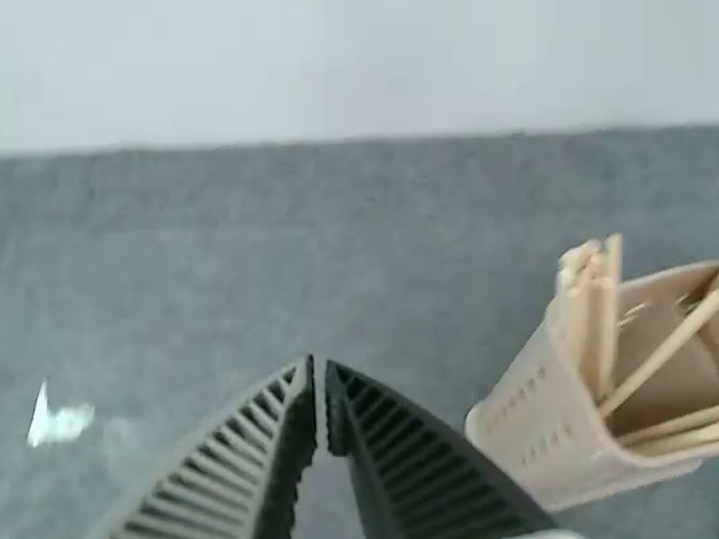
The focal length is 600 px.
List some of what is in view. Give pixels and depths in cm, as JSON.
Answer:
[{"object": "basket", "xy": [580, 411], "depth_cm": 23.8}]

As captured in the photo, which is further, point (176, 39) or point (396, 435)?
point (176, 39)

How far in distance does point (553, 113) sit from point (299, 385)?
46.2cm

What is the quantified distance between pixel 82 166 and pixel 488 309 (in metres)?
0.332

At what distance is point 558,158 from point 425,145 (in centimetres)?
11.5

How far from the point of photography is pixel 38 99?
1.454ft

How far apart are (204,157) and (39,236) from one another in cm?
13.5

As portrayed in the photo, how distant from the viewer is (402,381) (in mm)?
400

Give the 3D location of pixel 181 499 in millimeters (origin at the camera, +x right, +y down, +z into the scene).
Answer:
(-26, 34, 89)

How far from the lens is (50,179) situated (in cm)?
47.0

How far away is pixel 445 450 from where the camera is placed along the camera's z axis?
0.325ft

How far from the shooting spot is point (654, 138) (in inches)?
21.12

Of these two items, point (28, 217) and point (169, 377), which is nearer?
point (169, 377)

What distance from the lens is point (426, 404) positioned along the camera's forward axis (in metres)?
0.393

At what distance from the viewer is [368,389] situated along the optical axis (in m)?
0.118

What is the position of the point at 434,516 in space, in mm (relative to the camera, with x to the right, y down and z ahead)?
(11, 35, 86)

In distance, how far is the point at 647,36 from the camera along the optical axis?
0.459 m
